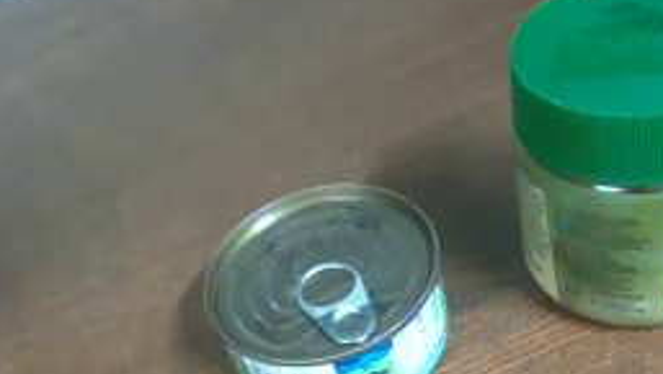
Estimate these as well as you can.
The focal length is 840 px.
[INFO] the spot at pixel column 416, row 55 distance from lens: 16.0 inches
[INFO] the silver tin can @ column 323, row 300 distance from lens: 10.3 inches
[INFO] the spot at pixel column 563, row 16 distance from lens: 10.0 inches
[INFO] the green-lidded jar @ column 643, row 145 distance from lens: 8.9 inches
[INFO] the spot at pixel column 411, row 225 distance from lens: 10.9 inches
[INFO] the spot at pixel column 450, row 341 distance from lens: 11.0 inches
